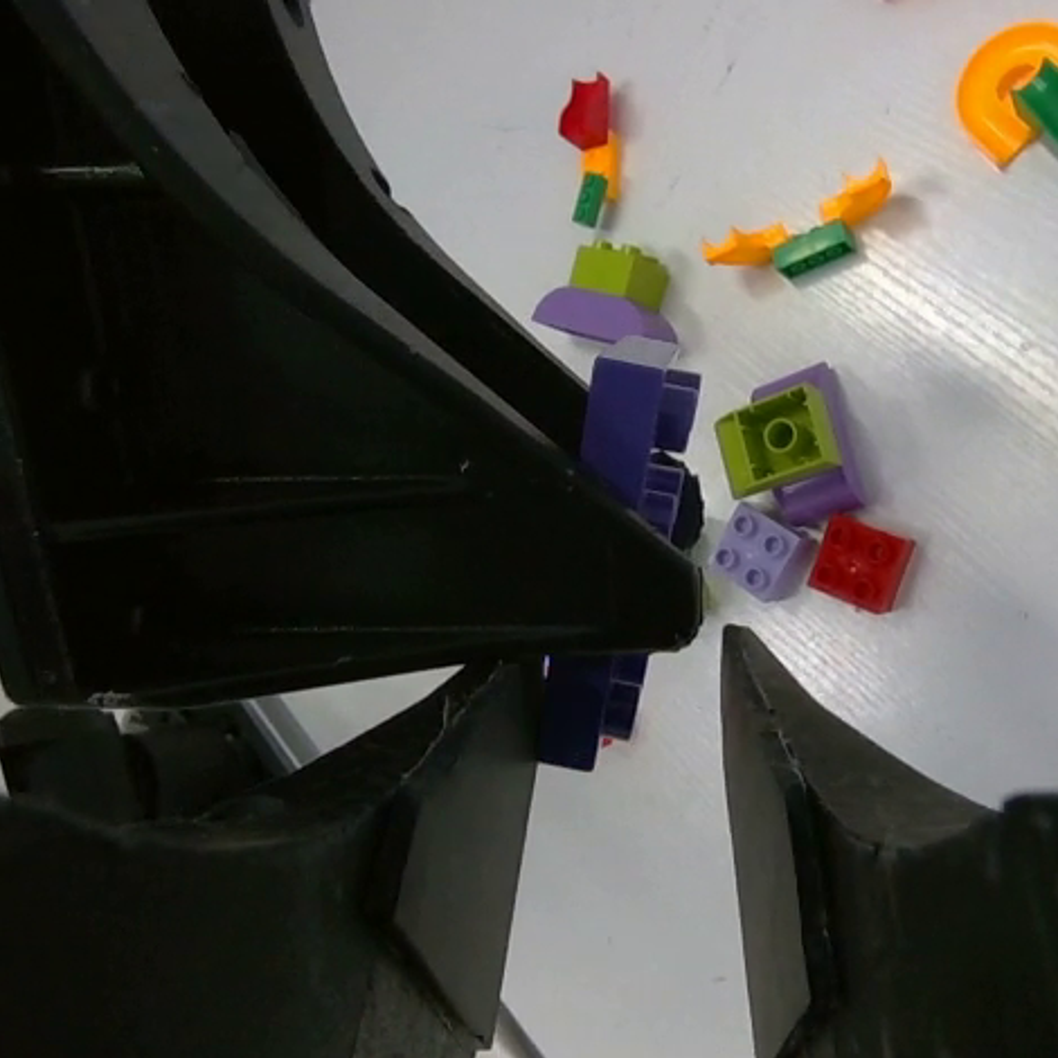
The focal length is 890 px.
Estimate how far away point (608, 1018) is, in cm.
42.0
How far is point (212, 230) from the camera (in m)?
0.094
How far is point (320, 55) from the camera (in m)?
0.149
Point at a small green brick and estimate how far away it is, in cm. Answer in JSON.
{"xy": [595, 185], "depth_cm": 41.5}
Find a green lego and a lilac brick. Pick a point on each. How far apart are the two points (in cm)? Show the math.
Green lego: at (775, 440), depth ≈ 34.5 cm
Lilac brick: at (761, 552), depth ≈ 36.7 cm
Gap across the image ≈ 4.4 cm
Depth gap = 36.7 − 34.5 = 2.2 cm
Distance = √(gap across the image² + depth gap²) = √(4.4² + 2.2²) = 4.9 cm
